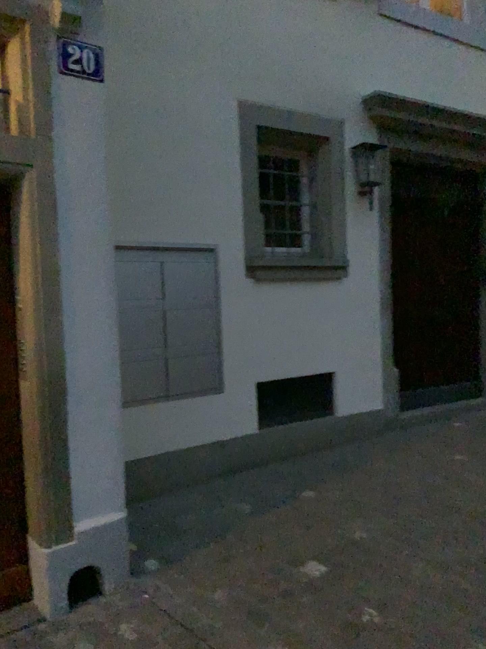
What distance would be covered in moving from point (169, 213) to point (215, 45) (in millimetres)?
1260

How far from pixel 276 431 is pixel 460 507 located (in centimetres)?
138

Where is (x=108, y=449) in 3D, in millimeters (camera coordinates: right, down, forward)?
(-608, 599, 2447)

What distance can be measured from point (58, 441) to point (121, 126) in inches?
79.4

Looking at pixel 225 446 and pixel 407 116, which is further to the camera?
pixel 407 116

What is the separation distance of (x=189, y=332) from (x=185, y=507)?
3.62ft

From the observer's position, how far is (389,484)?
346 centimetres

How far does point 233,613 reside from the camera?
87.1 inches

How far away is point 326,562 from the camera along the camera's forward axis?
2.57m

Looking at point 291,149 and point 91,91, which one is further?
point 291,149

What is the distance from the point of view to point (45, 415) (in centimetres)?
230

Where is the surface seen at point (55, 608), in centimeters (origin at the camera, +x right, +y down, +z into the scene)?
(-78, 122, 225)

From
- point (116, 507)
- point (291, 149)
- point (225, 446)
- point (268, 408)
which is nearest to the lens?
point (116, 507)

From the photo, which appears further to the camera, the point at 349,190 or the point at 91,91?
the point at 349,190

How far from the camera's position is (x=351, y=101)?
14.1 ft

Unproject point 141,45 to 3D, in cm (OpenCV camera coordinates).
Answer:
(-64, -173, 342)

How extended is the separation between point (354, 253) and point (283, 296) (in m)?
0.82

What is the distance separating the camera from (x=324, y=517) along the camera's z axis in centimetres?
303

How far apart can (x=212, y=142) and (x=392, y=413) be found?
269 centimetres

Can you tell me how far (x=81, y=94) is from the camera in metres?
2.33

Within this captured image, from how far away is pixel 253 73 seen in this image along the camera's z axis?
3883 millimetres

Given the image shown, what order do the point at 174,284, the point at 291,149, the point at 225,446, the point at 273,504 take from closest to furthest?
the point at 273,504
the point at 174,284
the point at 225,446
the point at 291,149

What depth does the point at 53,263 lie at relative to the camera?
2.29 metres
